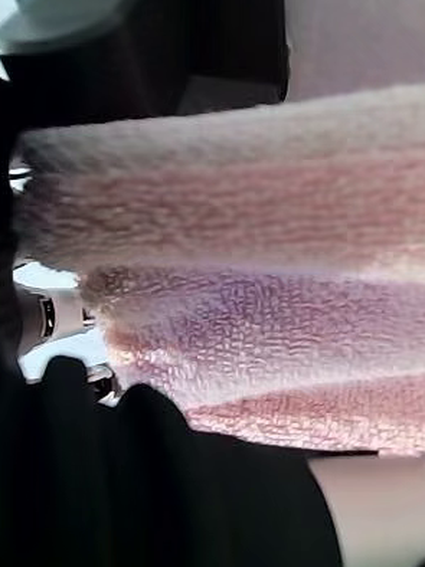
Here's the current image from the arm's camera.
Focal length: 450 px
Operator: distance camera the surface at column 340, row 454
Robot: 8.2 cm, roughly.
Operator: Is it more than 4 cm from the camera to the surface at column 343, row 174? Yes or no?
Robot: yes
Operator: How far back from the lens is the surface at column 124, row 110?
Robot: The camera is 12.8 cm from the surface at column 124, row 110.
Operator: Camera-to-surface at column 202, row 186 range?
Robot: About 8.5 cm from the camera.
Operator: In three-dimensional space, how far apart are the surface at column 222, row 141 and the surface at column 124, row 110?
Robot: Somewhere around 5.3 cm.
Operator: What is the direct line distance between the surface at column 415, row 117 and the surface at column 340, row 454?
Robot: Estimated: 6.4 cm.
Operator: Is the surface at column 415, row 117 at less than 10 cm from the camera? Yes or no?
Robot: yes
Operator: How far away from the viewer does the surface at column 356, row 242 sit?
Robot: 8.7 cm from the camera.
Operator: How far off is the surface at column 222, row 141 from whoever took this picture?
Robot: 8.7 cm or so.
